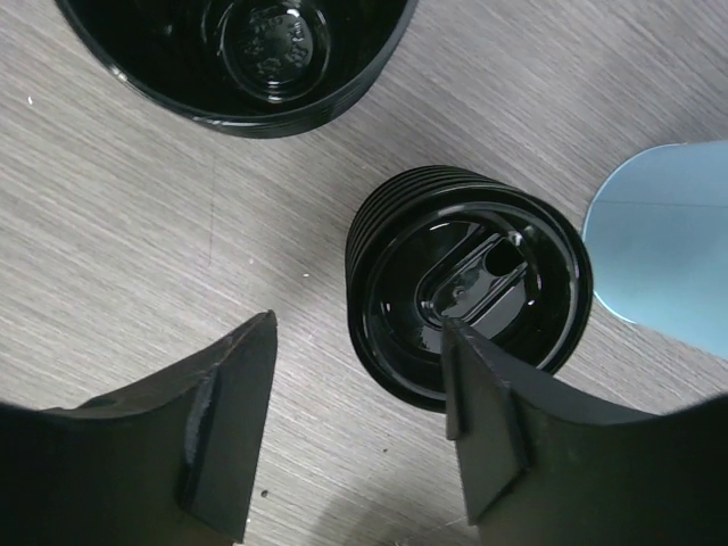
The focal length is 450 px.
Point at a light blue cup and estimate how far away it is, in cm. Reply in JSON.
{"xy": [671, 245], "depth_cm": 19.5}
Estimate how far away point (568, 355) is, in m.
0.177
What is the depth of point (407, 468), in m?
0.269
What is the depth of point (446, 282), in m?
0.181
